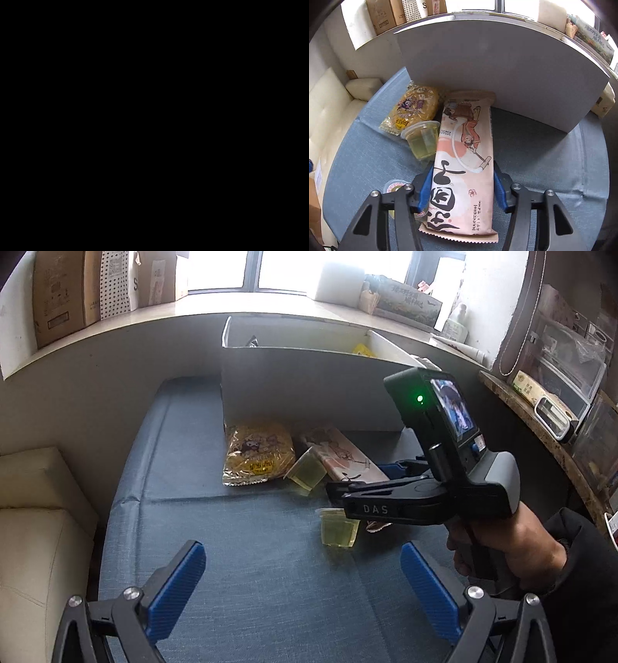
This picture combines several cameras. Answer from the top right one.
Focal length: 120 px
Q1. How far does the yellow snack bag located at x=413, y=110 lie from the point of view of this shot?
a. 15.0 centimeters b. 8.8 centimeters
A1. a.

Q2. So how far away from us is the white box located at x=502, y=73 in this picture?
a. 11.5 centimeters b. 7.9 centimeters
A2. a.

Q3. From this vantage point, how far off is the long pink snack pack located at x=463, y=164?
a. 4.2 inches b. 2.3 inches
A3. a.

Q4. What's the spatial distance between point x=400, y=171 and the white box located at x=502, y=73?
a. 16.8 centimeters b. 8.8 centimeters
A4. a.

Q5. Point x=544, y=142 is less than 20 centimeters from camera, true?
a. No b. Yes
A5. b.

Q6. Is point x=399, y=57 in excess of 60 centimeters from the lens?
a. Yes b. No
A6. b.

